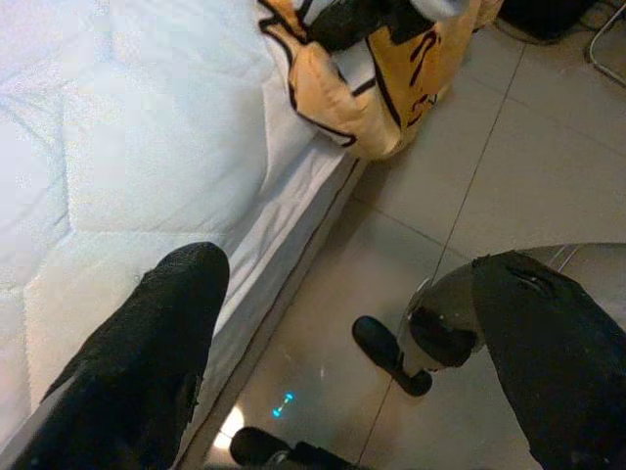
What is the distance between the camera and the spot at (252, 162), in cm? Leave out the unit. 24.5
Work out how far the spot at (252, 162) is from the spot at (100, 156). I need it in cm. Leave out the unit. 8.3
Compute the depth of the spot at (353, 39) in camera coordinates. I need it in cm. Leave out the unit. 26.0
Tell me the distance from the camera to the spot at (168, 194). I need it in cm. Leave out the unit. 21.4
What's the distance from my viewpoint to the spot at (100, 156), in cm? Leave out the unit. 20.4
Say the depth of the spot at (377, 124). I need it in cm. Leave out the unit. 30.9
